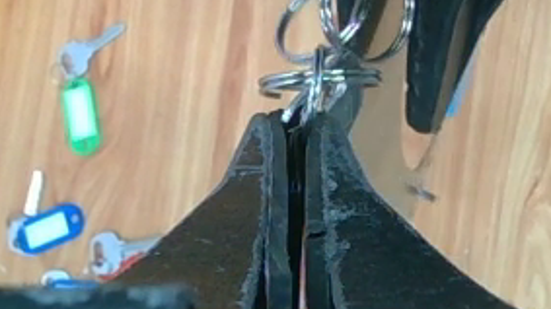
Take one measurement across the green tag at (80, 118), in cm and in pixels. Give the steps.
Actual span ≈ 4.7 cm
Edges: (75, 80), (86, 153)
Span in pixels = √((86 − 75)² + (153 − 80)²) = 74 px
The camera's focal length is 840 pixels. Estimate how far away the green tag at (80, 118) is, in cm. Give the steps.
Depth = focal length × actual span / span in pixels = 840 × 4.7 / 74 = 53.4 cm
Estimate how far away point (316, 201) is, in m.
0.103
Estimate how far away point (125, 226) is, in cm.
50.9
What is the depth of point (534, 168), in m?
0.433
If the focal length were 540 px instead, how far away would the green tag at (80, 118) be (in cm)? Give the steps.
Depth = focal length × actual span / span in pixels = 540 × 4.7 / 74 = 34.3 cm
